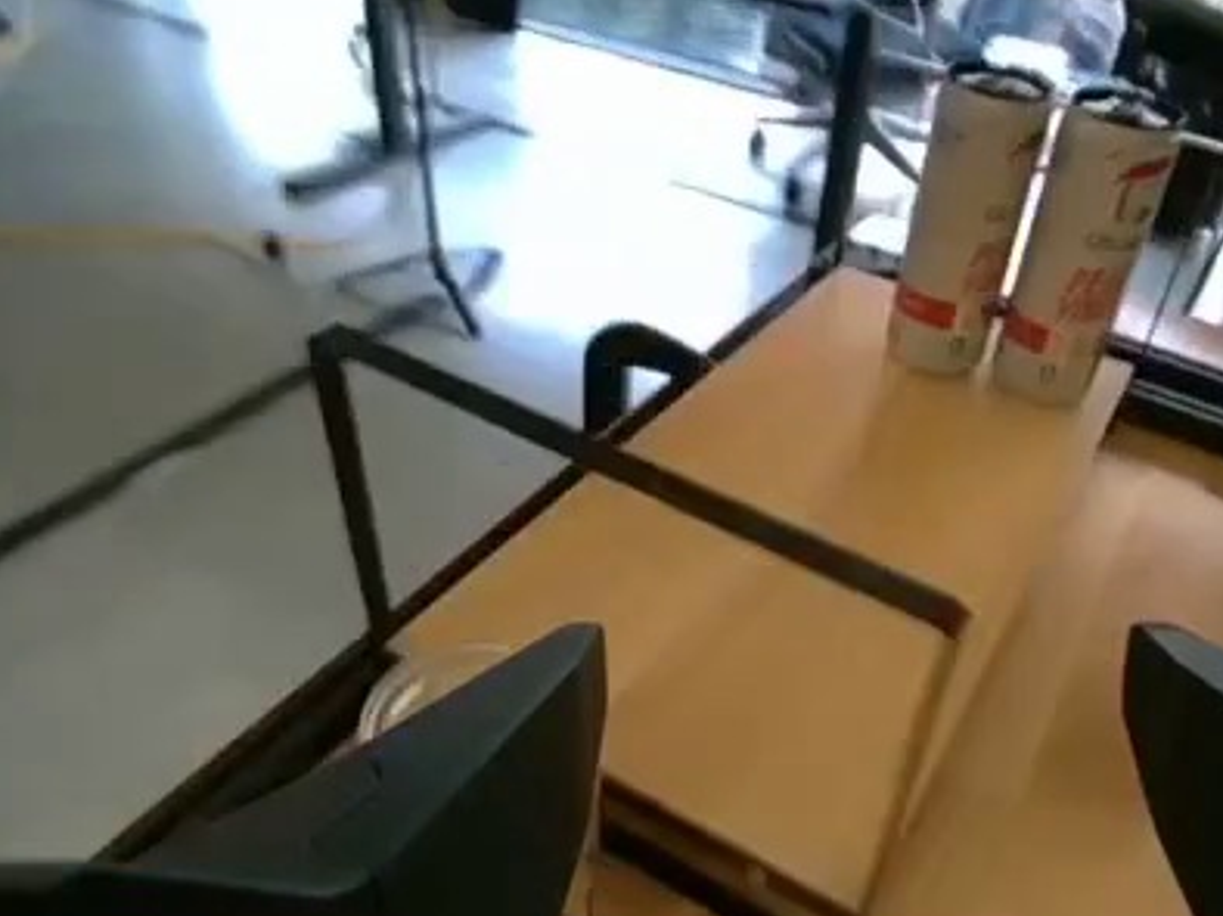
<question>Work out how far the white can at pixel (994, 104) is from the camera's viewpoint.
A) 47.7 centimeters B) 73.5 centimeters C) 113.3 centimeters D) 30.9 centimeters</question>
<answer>A</answer>
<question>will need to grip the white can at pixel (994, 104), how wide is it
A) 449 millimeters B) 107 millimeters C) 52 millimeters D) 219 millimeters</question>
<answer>C</answer>
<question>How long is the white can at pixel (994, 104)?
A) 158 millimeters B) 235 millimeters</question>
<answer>A</answer>
